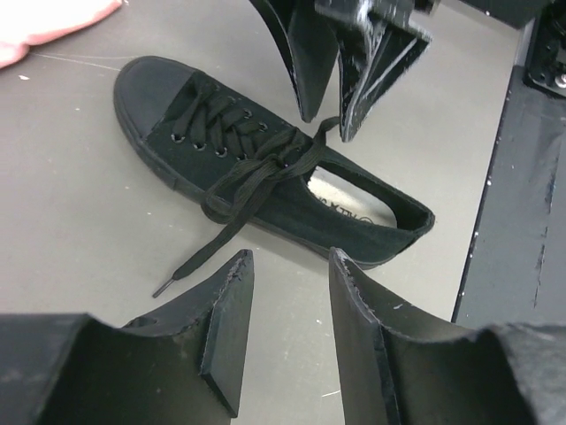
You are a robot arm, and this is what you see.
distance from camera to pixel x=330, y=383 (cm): 25
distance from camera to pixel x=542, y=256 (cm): 30
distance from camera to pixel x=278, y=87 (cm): 32
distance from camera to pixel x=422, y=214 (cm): 22
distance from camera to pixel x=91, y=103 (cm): 28
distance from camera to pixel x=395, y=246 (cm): 23
